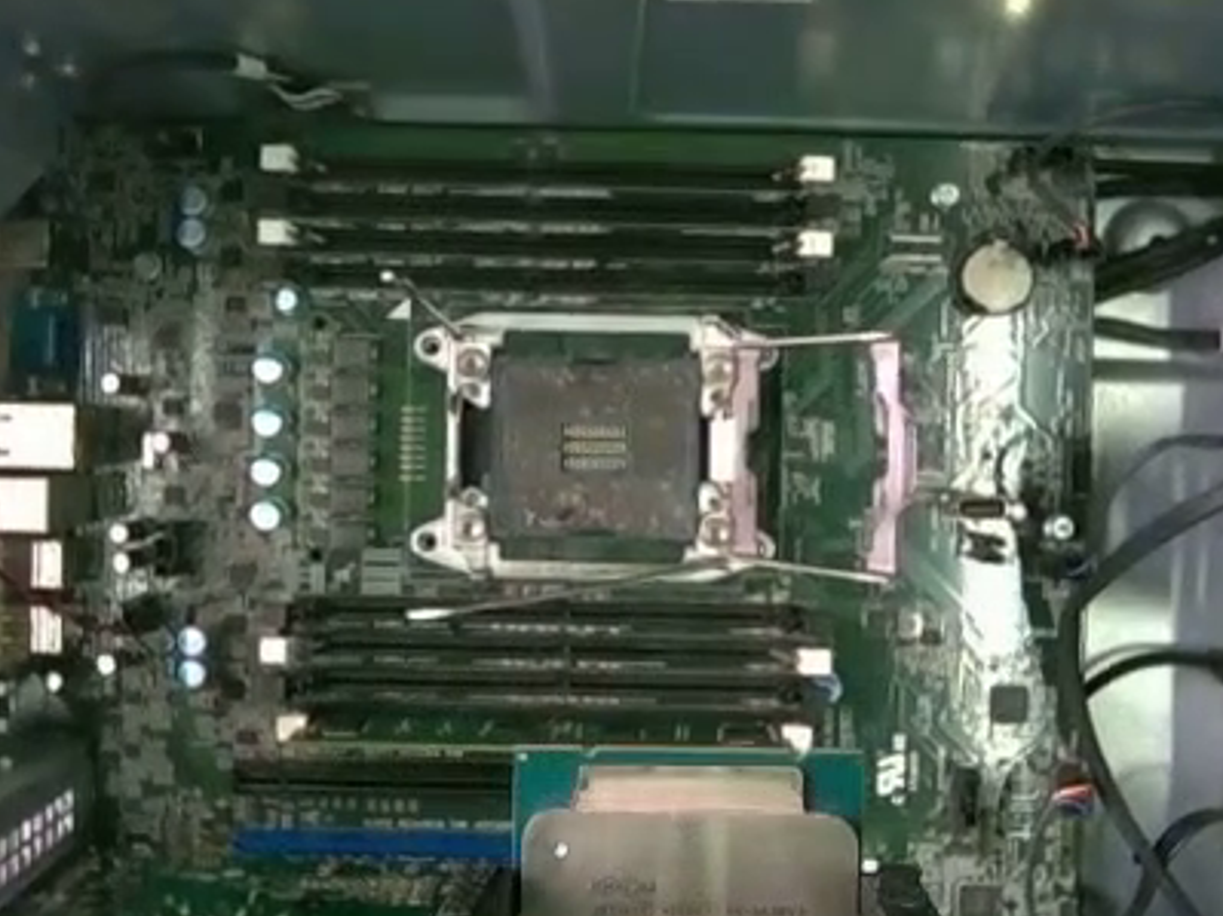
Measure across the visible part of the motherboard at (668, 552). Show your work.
Physical span ≈ 29.9 cm
Endpoints: (15, 572), (1075, 540)
Span in the image = √((1075 − 15)² + (572 − 540)²) = 1060 px
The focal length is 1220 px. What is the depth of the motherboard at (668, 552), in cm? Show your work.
Distance = focal length × physical span / span in the image = 1220 × 29.9 / 1060 = 34.4 cm
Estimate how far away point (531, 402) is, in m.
0.347
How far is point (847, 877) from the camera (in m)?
0.152
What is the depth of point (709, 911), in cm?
15.2
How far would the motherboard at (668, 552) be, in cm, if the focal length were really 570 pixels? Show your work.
Distance = focal length × physical span / span in the image = 570 × 29.9 / 1060 = 16.1 cm
